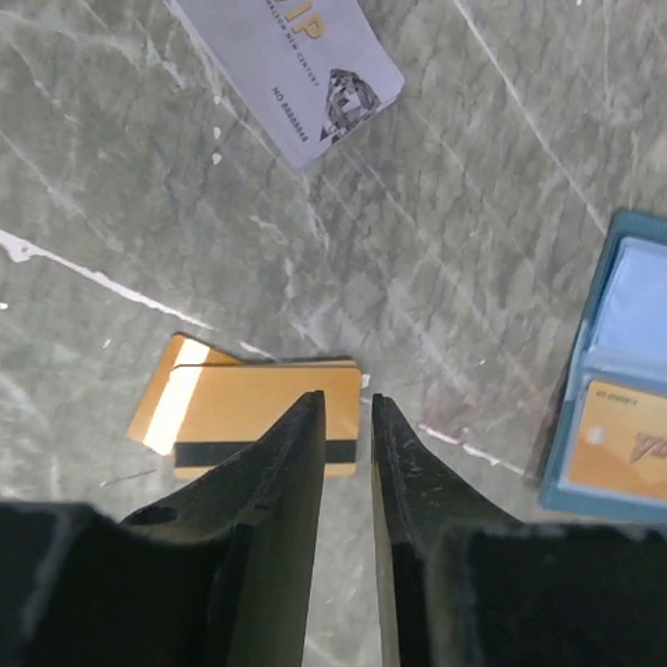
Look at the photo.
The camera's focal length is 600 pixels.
If someone viewed this photo upside down, would the silver-grey VIP card at pixel 298,52 look lower than the orange-gold card at pixel 645,438 to them? Answer: yes
For an observer opposite the camera and looking at it, does the silver-grey VIP card at pixel 298,52 appear to the left of the orange-gold card at pixel 645,438? Answer: no
Suppose a fan blew on the orange-gold card at pixel 645,438 from the side that faces the centre of the picture. Which way would it get pushed, right or left? Answer: right
If objects were handed over in order from the top of the image to the bottom, which of the orange-gold card at pixel 645,438 or the silver-grey VIP card at pixel 298,52 would be handed over first? Answer: the silver-grey VIP card
